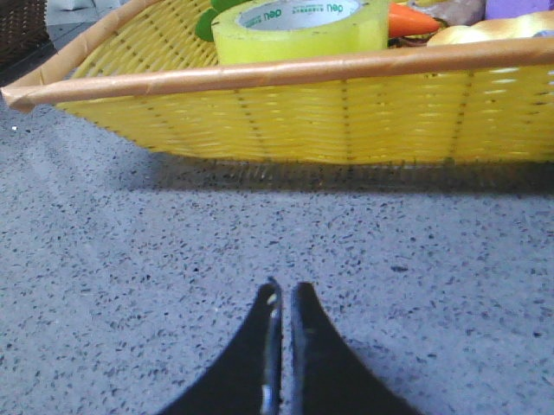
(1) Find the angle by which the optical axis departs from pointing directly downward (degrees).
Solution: 50
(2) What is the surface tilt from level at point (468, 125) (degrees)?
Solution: 62
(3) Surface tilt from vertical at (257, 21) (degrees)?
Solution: 15
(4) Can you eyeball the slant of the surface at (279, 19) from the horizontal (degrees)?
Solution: 76
